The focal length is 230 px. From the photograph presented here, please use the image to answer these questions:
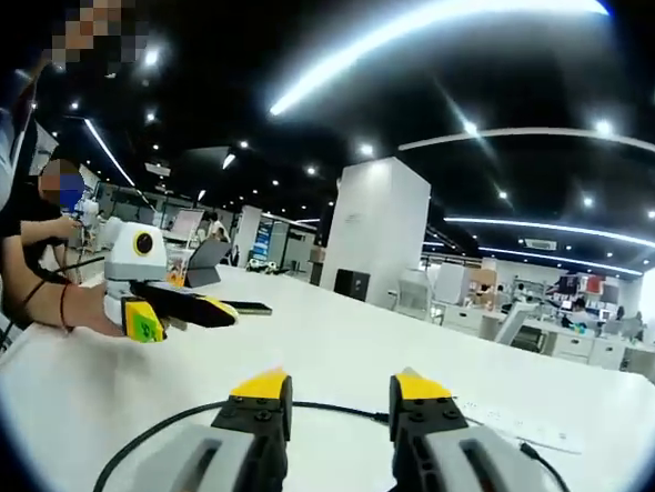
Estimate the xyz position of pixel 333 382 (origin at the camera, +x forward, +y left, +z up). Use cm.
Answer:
(29.7, -0.7, -19.6)

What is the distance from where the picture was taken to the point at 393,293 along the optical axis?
2.616 metres

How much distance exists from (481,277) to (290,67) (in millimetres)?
3162

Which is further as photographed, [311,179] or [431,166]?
[311,179]

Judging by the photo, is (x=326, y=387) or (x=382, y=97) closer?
(x=326, y=387)

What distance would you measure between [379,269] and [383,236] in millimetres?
417

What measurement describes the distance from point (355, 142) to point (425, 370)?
3326 mm

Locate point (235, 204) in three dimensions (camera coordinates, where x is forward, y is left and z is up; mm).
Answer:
(5590, 2328, 1067)

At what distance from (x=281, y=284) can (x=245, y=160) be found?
385.2cm

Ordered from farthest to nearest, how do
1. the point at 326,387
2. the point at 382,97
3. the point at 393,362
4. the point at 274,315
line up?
1. the point at 382,97
2. the point at 274,315
3. the point at 393,362
4. the point at 326,387

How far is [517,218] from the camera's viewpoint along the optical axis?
3552 millimetres

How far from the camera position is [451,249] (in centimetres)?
501.6

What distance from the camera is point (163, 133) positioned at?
10.812 feet

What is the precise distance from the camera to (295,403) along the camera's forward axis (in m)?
0.222

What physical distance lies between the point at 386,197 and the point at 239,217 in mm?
4083

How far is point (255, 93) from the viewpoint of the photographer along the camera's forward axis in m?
2.426

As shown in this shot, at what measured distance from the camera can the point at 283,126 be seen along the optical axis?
309.2 cm

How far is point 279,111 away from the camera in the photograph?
2439 millimetres

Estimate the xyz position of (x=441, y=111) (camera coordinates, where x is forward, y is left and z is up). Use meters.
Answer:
(2.087, -1.242, 1.539)

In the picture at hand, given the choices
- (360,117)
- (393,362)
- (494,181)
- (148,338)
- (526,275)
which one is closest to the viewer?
(148,338)

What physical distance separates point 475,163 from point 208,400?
3692mm

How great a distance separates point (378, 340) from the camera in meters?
0.548

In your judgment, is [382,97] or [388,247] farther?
[388,247]
